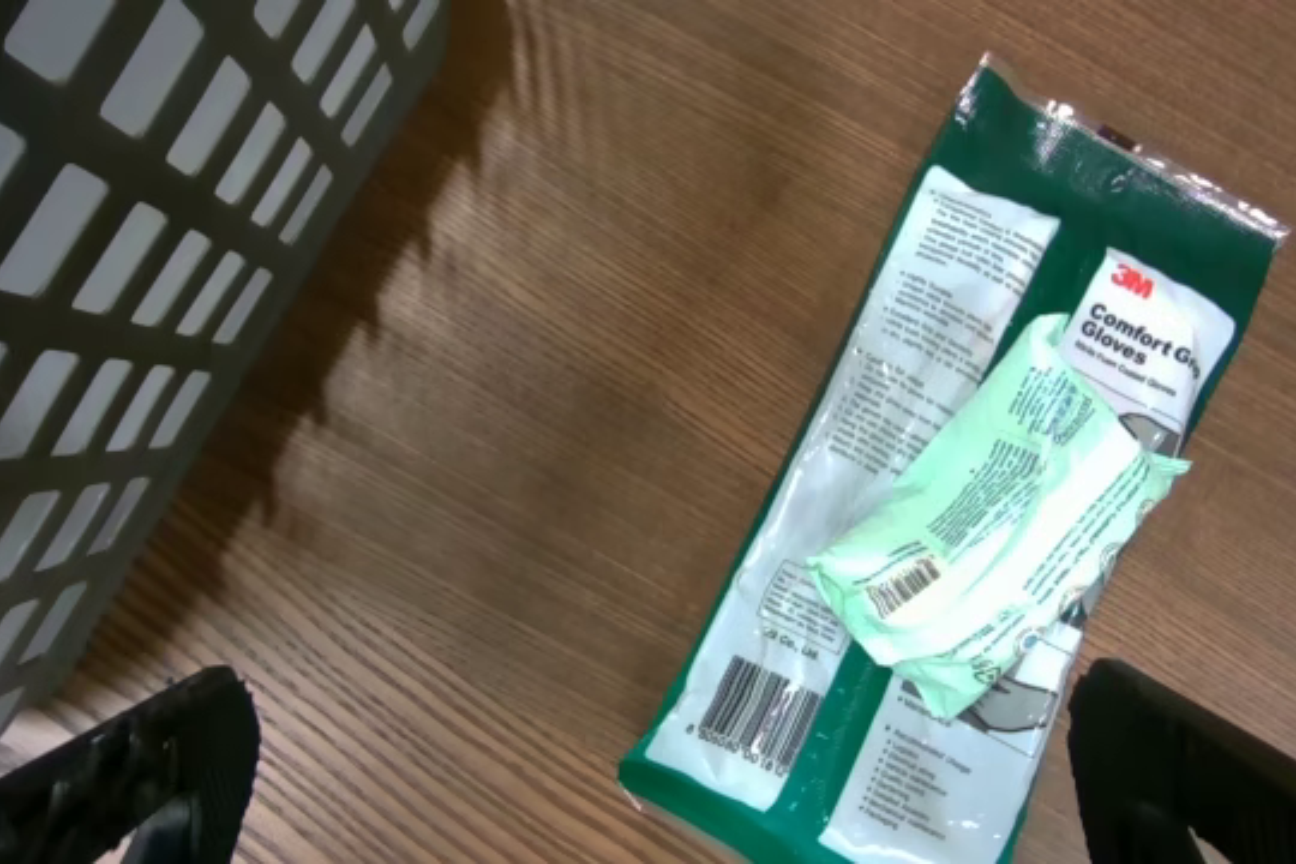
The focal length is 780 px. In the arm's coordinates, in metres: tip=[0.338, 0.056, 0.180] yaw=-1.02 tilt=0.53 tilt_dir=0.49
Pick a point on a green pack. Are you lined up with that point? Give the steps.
Green pack: pixel (798, 757)
Going straight down, the gripper lands at: (645, 564)
Gap right in the picture ~ 0.053 m
Gap up in the picture ~ -0.064 m
Picture right, in the arm's axes = (cos(yaw), sin(yaw)) = (cos(-1.02), sin(-1.02)) = (0.523, -0.852)
Picture up, in the arm's axes = (-sin(yaw), cos(yaw)) = (0.852, 0.523)
Move = gap right * picture right + gap up * picture up = 0.053 * (0.523, -0.852) + (-0.064) * (0.852, 0.523) = (-0.027, -0.079) m
Target = tip + move = (0.338, 0.056) + (-0.027, -0.079) = (0.311, -0.023) m
Length of the move = sqrt((-0.027)**2 + (-0.079)**2) = 0.083 m
Lined up (within 0.02 m)? 0.083 >= 0.02, so no
